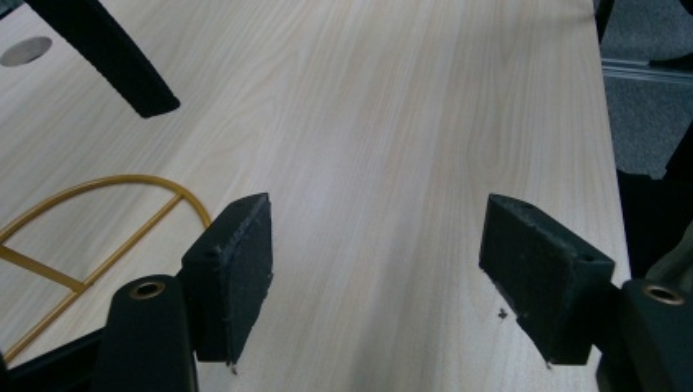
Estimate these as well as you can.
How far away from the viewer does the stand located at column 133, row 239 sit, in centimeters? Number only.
21.4
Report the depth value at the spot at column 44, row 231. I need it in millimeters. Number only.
226
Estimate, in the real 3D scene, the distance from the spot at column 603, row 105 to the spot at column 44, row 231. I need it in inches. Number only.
14.9
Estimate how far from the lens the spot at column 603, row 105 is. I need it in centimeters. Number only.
23.9
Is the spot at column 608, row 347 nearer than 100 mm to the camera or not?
yes
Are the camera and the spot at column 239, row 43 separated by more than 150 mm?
yes
